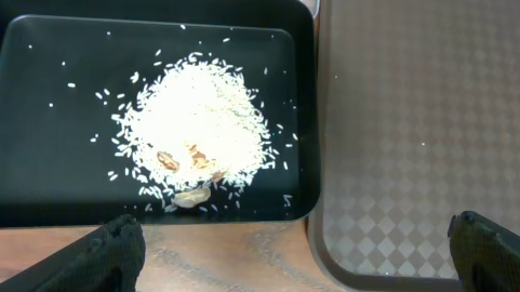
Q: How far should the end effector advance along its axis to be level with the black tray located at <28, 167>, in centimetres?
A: 14.7cm
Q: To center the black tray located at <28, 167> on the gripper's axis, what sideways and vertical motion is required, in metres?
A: left by 0.203m; down by 0.085m
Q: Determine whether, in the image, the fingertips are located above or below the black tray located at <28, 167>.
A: below
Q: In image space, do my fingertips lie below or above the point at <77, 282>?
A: above
